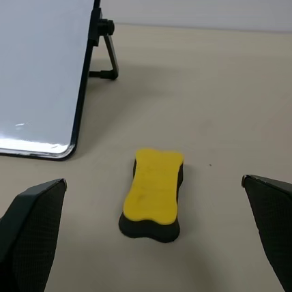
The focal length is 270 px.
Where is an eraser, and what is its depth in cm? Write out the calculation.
Pixel: (152, 192)
Opposite edges: (128, 192), (178, 198)
Size in the image = sqrt((178 - 128)**2 + (198 - 192)**2) = 50 px
Actual size ~ 3.0 cm
Distance = focal length * actual size / size in the image = 270 * 3.0 / 50 = 16.2 cm
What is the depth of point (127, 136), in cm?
23.7
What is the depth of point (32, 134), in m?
0.22
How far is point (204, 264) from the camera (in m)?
0.15
